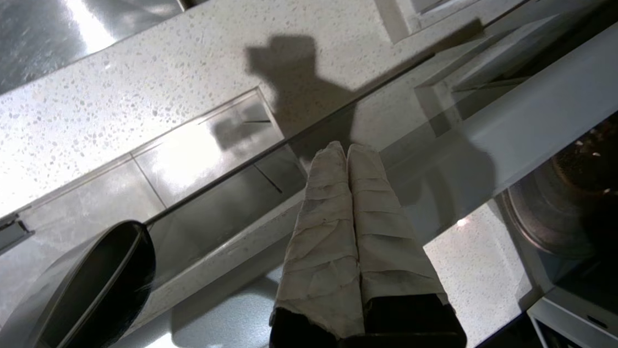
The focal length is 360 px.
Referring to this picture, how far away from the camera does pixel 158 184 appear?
405 mm

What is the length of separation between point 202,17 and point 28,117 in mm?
197

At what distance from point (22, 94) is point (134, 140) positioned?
0.11 metres

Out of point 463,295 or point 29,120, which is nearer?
point 29,120

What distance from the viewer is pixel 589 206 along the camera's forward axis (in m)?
0.45

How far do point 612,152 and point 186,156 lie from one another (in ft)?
1.70

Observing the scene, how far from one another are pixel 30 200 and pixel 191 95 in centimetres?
19.3

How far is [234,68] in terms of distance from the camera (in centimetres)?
39.9

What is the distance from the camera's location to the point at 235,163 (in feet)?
1.36

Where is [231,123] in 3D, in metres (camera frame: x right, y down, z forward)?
(-0.087, -0.058, 0.408)

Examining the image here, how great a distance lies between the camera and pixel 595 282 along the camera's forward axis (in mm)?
438

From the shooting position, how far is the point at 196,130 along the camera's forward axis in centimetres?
40.3

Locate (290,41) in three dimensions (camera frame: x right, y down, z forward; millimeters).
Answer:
(-21, -151, 410)

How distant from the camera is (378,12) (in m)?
0.42

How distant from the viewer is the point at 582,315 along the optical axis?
44.2 centimetres

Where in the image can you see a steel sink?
(41,19)

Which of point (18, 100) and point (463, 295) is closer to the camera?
point (18, 100)
